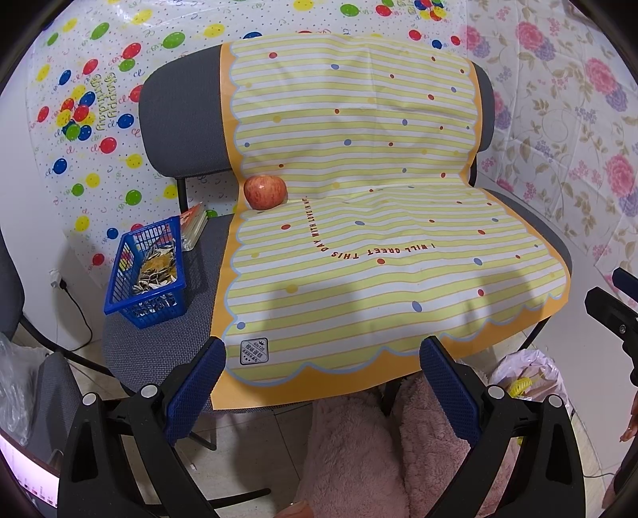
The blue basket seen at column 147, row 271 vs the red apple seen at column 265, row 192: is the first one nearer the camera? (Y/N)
Y
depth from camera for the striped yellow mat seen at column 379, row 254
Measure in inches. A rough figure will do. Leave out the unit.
12
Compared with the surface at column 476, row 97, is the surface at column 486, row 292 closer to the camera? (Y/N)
Y
